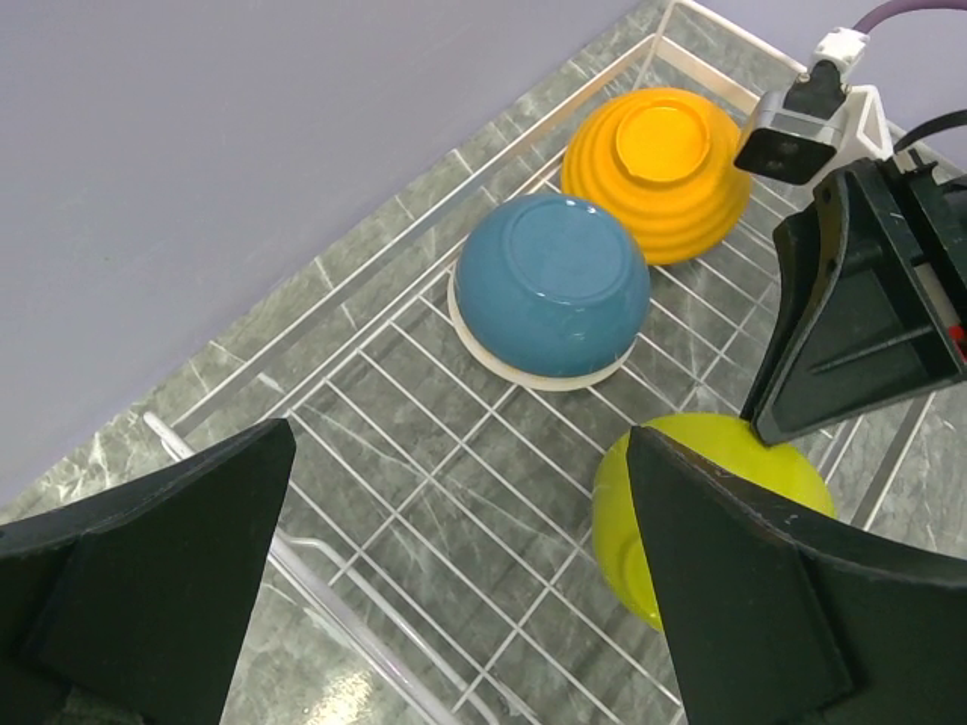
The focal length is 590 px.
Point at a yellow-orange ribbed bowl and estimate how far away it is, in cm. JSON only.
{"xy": [650, 157], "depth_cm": 35.6}
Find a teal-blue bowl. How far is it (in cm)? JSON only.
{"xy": [552, 287], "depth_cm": 31.1}
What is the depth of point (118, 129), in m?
0.252
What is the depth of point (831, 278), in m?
0.245
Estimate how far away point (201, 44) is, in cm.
25.5
